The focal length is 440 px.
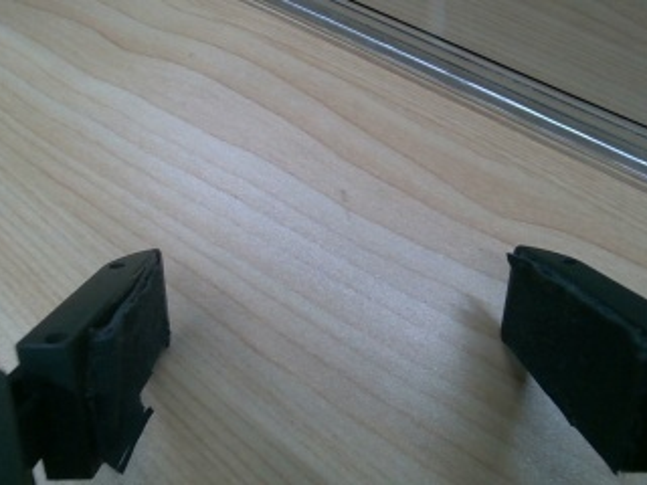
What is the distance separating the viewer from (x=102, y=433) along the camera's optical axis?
0.06 m

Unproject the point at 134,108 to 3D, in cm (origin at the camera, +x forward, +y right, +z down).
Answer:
(13.4, -5.9, -4.2)

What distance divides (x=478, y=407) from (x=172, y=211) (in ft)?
0.29

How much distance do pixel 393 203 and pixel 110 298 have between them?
7.8 cm

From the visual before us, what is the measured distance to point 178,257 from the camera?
0.361 ft

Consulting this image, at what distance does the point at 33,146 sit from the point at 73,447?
101 millimetres

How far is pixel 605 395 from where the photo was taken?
0.07 metres

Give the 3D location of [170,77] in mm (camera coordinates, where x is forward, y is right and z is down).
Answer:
(142, -50, -54)

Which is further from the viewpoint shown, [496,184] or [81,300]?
[496,184]

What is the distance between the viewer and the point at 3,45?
0.480 feet

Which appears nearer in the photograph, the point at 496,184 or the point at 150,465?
the point at 150,465

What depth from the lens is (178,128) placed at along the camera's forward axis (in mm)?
131

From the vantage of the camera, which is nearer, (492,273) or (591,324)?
(591,324)

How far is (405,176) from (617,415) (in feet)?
0.25

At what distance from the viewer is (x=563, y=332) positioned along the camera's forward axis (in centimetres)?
7.4

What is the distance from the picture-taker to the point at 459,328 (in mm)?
105

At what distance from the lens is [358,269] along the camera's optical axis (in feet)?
0.36

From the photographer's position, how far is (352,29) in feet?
0.51

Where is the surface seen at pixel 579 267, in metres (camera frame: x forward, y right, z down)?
(0.079, 0.045, 0.004)

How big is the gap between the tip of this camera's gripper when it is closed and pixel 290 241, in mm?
13

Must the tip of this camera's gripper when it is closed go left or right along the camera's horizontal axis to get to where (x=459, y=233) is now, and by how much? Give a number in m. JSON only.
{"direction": "right", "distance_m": 0.033}

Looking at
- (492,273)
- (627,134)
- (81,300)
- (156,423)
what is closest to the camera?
(81,300)

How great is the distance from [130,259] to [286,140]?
2.54 inches

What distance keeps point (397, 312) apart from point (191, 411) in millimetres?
52

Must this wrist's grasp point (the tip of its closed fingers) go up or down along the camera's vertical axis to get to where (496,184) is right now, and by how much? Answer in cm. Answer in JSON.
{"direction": "up", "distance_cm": 2.3}

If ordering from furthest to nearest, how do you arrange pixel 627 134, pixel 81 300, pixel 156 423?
pixel 627 134
pixel 156 423
pixel 81 300

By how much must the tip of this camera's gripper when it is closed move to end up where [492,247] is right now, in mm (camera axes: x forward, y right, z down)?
(3, 41, -5)
